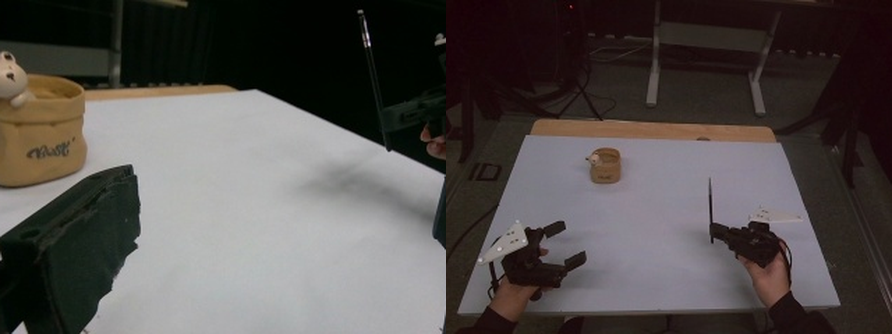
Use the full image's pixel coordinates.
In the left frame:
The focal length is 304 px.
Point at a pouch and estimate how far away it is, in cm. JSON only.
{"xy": [28, 140], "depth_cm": 23.7}
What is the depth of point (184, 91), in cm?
66.8
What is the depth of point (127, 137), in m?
0.38
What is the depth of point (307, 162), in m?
0.46
